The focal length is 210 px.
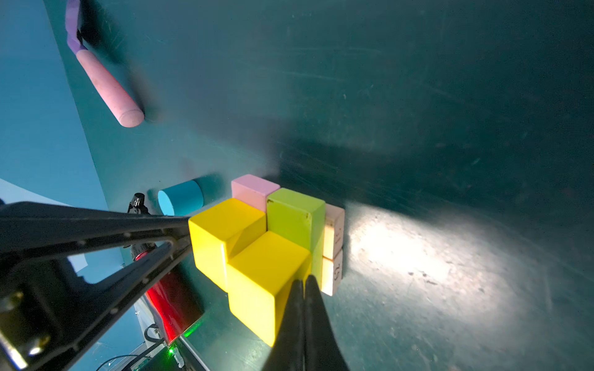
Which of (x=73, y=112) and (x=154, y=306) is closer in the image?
(x=154, y=306)

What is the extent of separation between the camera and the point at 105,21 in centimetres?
24.8

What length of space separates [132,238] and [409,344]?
6.25 inches

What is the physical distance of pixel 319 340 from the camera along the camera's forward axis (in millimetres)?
62

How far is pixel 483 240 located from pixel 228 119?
0.542 ft

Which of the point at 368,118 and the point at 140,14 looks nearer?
the point at 368,118

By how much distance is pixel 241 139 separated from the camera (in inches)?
6.28

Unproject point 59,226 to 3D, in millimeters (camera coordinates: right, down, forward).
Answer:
(-100, 22, 87)

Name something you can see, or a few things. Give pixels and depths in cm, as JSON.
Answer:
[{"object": "pink handle", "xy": [109, 87], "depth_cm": 23.3}]

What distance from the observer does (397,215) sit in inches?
4.18

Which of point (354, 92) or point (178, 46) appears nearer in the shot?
point (354, 92)

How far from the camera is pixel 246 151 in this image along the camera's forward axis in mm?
160

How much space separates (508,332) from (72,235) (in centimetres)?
18.8

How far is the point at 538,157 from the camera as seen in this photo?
0.238 ft

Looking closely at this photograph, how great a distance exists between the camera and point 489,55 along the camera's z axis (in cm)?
7.3

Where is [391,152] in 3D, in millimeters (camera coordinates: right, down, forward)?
(44, -8, 100)

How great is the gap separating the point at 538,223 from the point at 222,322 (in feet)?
1.036

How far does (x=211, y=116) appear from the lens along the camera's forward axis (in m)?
0.174
